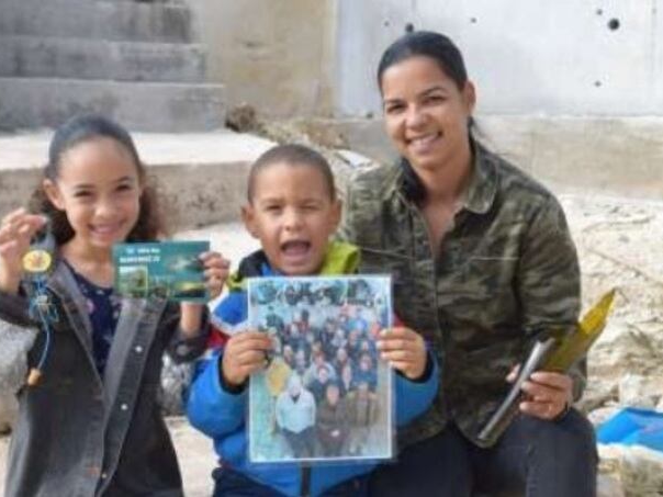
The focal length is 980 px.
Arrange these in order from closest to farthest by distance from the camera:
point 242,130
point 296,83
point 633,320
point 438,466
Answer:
point 438,466 → point 633,320 → point 242,130 → point 296,83

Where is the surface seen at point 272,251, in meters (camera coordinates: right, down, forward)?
(-0.11, 0.01, 1.88)

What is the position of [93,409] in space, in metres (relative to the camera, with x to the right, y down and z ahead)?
(-0.44, 0.30, 1.84)

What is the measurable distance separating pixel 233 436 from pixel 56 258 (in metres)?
0.47

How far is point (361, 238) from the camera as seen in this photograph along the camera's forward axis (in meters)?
2.05

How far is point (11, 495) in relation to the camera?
183 centimetres

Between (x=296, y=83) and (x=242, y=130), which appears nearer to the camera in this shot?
(x=242, y=130)

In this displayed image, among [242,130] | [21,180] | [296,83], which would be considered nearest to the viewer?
[21,180]

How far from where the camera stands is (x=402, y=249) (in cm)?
202

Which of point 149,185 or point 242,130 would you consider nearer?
point 149,185

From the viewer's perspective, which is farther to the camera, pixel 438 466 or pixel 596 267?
pixel 596 267

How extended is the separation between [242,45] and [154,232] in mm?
4768

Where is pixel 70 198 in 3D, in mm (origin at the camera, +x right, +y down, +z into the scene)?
(-483, -93, 1821)

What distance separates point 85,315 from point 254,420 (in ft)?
1.24

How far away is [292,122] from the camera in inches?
250

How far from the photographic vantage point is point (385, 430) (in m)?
1.76

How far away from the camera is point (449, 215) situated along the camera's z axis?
6.66ft

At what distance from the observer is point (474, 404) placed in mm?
2010

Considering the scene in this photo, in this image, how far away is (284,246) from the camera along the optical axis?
1.86 metres

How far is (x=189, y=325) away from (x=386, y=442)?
41 centimetres

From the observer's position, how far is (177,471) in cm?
196

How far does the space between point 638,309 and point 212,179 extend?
6.93ft

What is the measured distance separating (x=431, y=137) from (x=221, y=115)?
333 cm
